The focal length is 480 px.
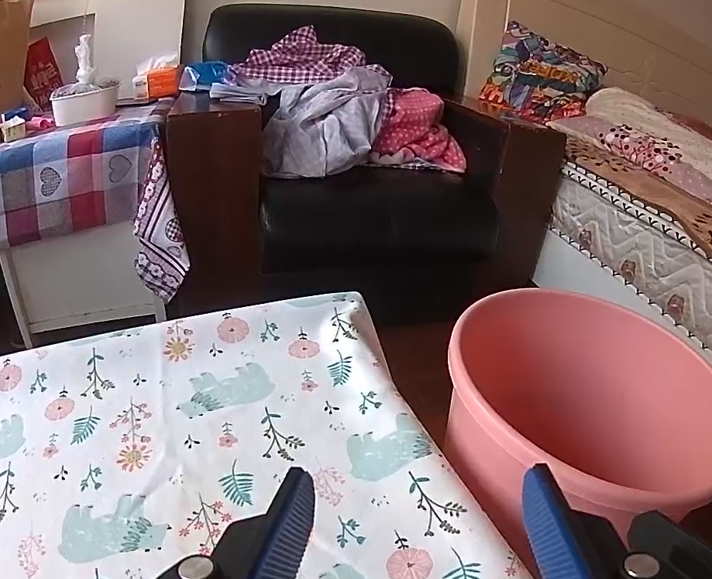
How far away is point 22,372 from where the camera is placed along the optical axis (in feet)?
0.941

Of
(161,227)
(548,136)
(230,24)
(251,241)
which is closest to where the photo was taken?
(161,227)

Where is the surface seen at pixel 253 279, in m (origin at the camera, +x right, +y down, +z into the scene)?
(-0.216, -0.024, 0.997)

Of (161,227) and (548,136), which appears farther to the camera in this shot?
(548,136)

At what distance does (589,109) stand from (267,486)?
154.7 cm

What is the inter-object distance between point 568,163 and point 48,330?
135.0cm

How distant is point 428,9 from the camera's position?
4.879ft

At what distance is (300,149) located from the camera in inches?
39.76

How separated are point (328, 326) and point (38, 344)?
1006 mm

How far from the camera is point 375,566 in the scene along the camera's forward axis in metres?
0.203

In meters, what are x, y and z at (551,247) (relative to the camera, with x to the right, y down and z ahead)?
(0.519, -0.123, 1.209)

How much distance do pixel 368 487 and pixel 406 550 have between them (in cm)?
4.4

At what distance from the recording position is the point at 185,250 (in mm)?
897

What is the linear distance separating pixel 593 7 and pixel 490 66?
569mm

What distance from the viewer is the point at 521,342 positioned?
0.387m

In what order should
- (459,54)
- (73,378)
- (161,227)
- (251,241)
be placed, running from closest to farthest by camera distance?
1. (73,378)
2. (161,227)
3. (251,241)
4. (459,54)

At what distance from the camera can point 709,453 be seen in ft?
0.858

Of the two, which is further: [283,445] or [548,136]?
[548,136]

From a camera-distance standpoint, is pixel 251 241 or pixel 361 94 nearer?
pixel 251 241

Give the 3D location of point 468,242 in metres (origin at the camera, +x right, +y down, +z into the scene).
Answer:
(0.262, -0.115, 1.107)

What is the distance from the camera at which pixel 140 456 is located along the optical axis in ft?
0.824

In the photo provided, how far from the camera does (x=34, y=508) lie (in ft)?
0.678

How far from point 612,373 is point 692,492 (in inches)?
7.82
